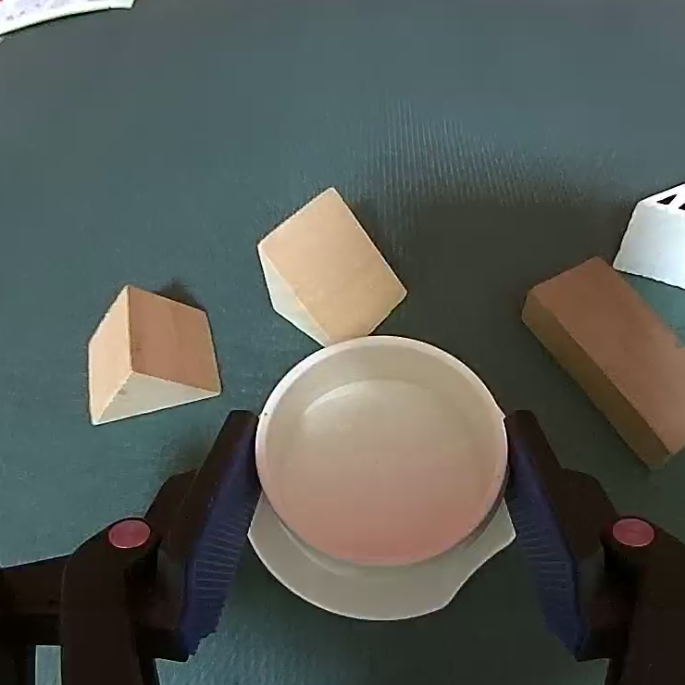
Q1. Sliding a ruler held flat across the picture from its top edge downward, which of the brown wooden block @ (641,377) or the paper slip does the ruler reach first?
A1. the paper slip

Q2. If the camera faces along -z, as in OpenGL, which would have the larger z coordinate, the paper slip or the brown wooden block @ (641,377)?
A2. the brown wooden block

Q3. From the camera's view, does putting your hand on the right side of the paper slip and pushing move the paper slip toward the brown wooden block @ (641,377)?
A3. no

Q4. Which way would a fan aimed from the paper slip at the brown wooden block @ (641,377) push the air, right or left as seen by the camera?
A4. right

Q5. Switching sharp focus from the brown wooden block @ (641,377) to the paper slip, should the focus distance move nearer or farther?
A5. farther

